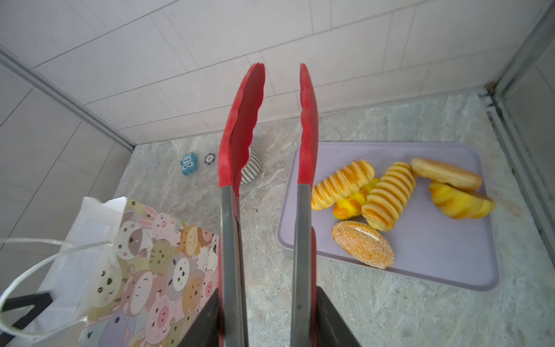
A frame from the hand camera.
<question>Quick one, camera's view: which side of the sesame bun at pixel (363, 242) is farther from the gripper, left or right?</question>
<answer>right</answer>
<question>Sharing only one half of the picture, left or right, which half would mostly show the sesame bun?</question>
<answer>right</answer>
